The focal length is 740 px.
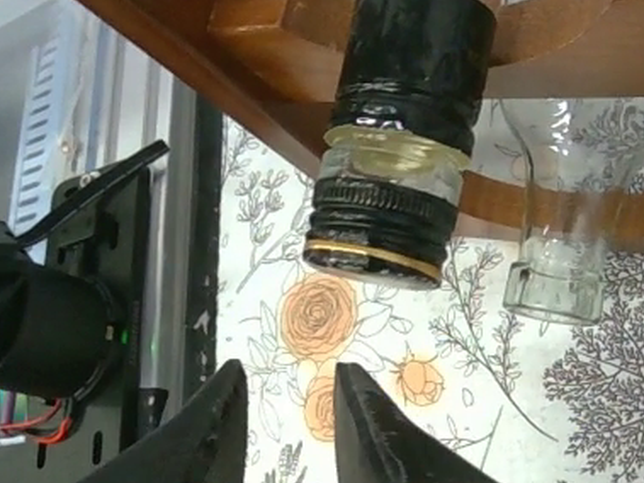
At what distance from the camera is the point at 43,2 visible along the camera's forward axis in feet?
1.683

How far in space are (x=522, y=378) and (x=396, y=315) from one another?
0.057 metres

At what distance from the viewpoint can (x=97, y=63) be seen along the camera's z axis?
1.499 ft

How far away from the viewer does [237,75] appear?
188 millimetres

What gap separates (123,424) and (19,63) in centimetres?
28.7

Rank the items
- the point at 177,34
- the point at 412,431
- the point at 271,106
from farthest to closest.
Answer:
1. the point at 271,106
2. the point at 177,34
3. the point at 412,431

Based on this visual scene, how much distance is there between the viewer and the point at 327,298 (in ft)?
1.045

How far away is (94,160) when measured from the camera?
42.8 centimetres

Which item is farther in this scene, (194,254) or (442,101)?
(194,254)

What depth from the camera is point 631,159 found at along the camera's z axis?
0.805ft

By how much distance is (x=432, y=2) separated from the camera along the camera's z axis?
140 mm

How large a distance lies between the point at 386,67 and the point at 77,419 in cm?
28.5

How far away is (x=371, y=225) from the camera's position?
0.453ft

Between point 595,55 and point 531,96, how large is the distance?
2.3 cm

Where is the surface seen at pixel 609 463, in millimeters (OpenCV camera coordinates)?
(95, 73, 241)

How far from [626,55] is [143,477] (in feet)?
0.377

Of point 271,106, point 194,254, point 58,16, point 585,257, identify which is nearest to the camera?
point 271,106

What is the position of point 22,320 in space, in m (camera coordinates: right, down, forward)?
(-0.131, 0.035, 0.315)

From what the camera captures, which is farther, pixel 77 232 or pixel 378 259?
pixel 77 232

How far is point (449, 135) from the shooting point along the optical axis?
139mm

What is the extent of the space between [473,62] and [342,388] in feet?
0.217

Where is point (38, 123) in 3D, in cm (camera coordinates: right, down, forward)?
(-18.3, -7.6, 47.1)

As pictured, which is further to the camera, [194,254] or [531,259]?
[194,254]
